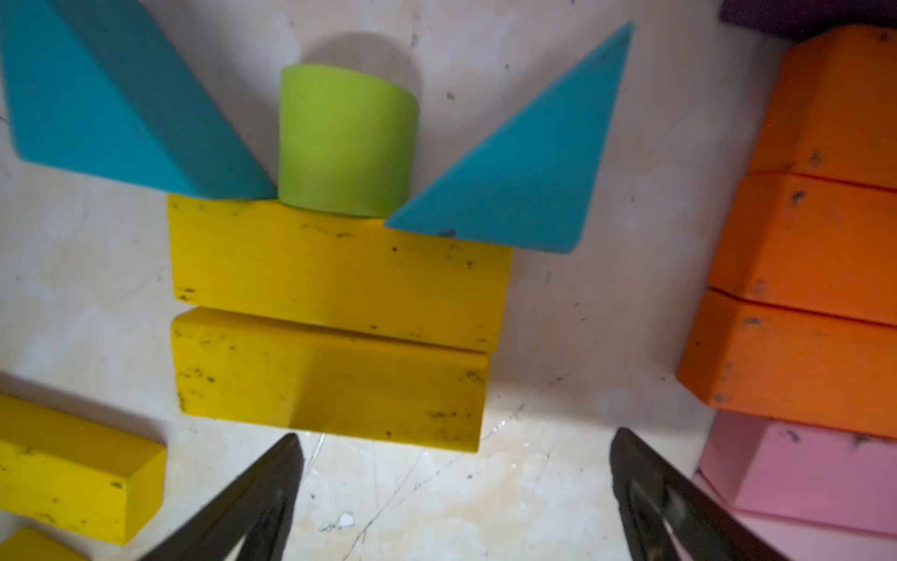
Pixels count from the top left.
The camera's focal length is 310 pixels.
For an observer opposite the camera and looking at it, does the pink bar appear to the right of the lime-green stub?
no

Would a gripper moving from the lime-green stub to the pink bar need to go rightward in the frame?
yes

